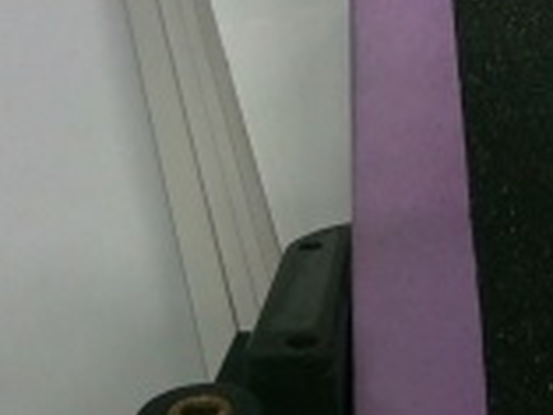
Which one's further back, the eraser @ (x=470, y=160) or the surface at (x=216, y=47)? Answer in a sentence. Of the eraser @ (x=470, y=160) and the surface at (x=216, y=47), the camera is farther from the surface at (x=216, y=47).
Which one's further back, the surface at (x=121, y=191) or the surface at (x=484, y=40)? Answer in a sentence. Of the surface at (x=121, y=191) and the surface at (x=484, y=40), the camera is farther from the surface at (x=121, y=191).
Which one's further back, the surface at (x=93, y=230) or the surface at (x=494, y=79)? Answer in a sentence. Of the surface at (x=93, y=230) and the surface at (x=494, y=79), the camera is farther from the surface at (x=93, y=230).
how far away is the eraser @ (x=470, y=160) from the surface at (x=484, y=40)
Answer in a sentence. The distance from the surface at (x=484, y=40) to the eraser @ (x=470, y=160) is 1.6 cm.
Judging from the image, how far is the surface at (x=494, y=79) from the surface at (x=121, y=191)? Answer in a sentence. In the real scene, the surface at (x=494, y=79) and the surface at (x=121, y=191) are separated by 9.2 cm, point to point.
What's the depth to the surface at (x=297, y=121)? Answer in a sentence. The estimated depth of the surface at (x=297, y=121) from the camera is 15.7 cm.
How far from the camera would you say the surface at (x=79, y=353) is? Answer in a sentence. From the viewpoint of this photo, the surface at (x=79, y=353) is 14.6 cm away.
